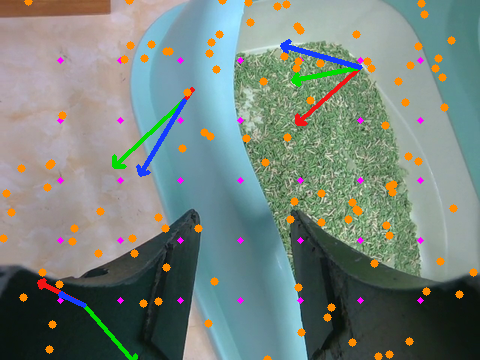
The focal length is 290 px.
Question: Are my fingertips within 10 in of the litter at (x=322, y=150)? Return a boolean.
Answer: True

